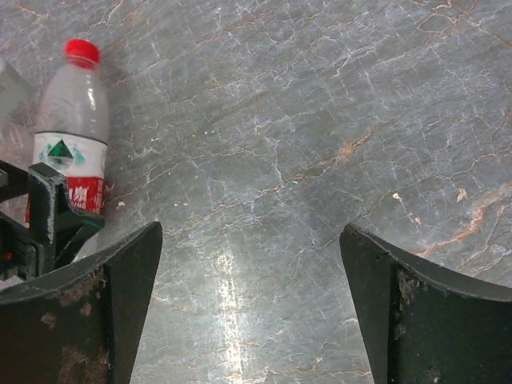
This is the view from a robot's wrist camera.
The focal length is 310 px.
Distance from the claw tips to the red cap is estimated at 0.274 m.
